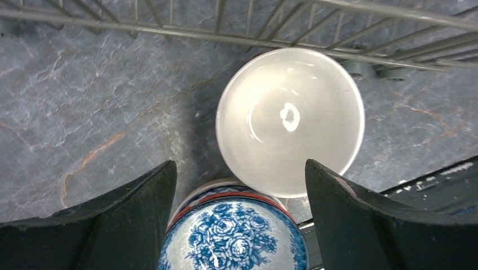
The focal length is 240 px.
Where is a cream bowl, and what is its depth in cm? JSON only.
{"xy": [290, 120], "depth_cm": 23.7}
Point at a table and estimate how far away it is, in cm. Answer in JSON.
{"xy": [84, 112], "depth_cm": 24.6}
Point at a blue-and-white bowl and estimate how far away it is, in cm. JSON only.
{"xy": [234, 237], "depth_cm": 23.0}
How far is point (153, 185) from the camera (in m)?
0.11
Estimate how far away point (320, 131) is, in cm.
21.5
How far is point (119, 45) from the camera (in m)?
0.24
